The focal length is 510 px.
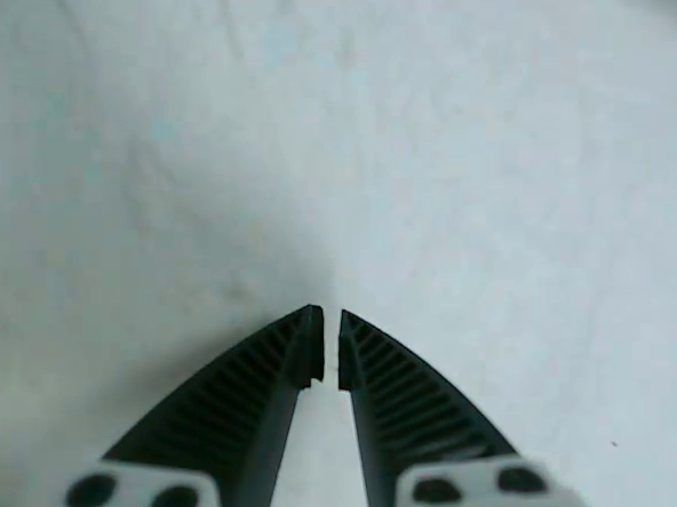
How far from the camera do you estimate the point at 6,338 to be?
121 mm

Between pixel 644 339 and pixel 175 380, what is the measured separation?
0.13 meters

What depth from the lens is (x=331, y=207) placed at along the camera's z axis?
5.17 inches

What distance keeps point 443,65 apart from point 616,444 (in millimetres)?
115

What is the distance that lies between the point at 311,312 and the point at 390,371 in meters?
0.03

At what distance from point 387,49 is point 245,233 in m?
0.06

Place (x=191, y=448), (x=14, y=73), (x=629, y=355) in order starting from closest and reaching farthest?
(x=191, y=448) → (x=14, y=73) → (x=629, y=355)

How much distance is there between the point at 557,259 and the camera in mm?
140

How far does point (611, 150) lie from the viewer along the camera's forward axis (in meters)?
0.14

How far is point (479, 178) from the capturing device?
137 millimetres

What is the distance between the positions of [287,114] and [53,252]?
0.06 meters

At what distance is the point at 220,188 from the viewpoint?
127 mm

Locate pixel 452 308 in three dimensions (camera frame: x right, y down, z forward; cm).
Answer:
(3.0, 1.5, 13.6)

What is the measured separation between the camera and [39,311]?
122 mm

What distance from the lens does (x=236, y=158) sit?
128 millimetres

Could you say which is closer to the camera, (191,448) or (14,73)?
(191,448)

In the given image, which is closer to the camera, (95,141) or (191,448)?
(191,448)

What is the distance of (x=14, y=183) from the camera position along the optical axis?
121mm

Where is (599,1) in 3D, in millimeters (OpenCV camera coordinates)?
(72, -70, 140)

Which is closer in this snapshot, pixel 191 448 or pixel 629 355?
pixel 191 448

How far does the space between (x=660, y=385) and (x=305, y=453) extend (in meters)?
0.10

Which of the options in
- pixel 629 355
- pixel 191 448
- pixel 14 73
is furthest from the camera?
pixel 629 355

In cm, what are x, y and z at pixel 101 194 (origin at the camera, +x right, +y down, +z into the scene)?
(-5.6, -1.4, 12.3)
